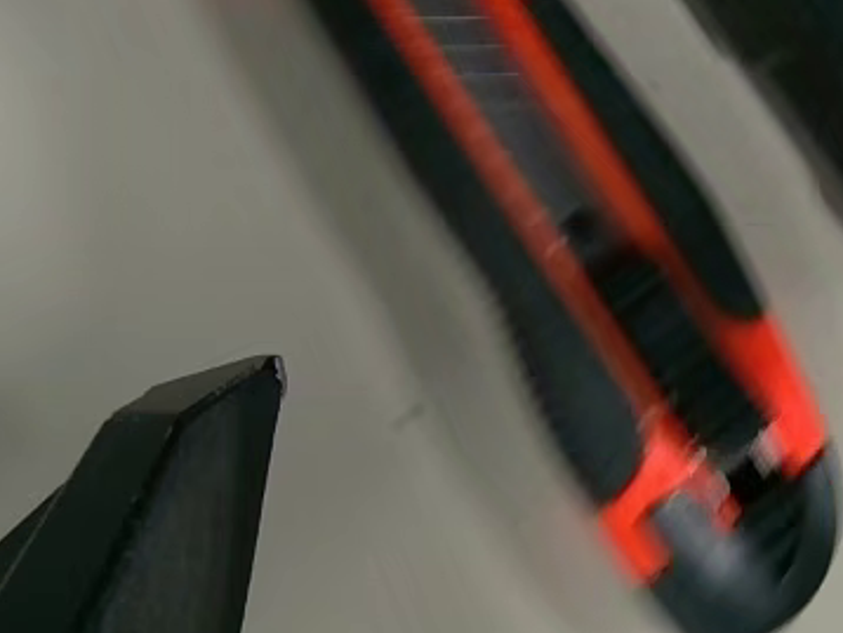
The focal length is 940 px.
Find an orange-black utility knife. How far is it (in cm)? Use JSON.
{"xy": [667, 384], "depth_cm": 10.6}
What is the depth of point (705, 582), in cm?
10.9
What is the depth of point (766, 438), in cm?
10.9
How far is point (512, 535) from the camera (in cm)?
11.9
